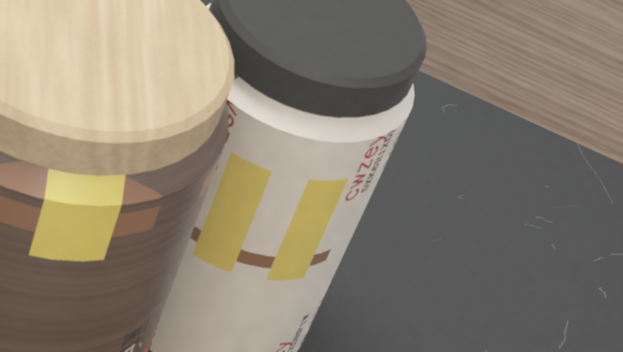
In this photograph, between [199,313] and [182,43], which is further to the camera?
[199,313]

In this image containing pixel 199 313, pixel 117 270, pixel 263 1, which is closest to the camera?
pixel 117 270

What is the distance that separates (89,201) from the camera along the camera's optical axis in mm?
386

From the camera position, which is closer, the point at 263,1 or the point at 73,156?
the point at 73,156

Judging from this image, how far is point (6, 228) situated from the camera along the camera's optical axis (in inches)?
15.36

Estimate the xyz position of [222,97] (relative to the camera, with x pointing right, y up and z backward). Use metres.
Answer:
(-0.023, 0.020, -0.403)

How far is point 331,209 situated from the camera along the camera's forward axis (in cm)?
46.3

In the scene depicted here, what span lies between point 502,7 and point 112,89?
1549 mm

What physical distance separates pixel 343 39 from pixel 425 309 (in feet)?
0.519

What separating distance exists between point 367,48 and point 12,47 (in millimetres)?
106

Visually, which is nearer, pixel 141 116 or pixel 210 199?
pixel 141 116

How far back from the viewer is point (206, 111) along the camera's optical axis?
1.299 feet

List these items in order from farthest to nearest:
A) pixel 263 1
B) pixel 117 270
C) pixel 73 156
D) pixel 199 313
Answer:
pixel 199 313, pixel 263 1, pixel 117 270, pixel 73 156

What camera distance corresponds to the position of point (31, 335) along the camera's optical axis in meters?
0.416

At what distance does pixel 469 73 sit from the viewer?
69.93 inches

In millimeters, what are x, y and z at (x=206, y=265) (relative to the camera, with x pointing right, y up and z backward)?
(-32, -27, -475)

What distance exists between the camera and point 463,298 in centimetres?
58.2

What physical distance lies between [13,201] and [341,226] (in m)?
0.123

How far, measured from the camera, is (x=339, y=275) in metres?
0.570

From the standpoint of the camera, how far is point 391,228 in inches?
23.56

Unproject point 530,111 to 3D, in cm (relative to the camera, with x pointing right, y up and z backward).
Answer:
(24.7, 7.3, -176.0)

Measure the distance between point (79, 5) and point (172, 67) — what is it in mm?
31

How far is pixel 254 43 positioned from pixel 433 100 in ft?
0.809
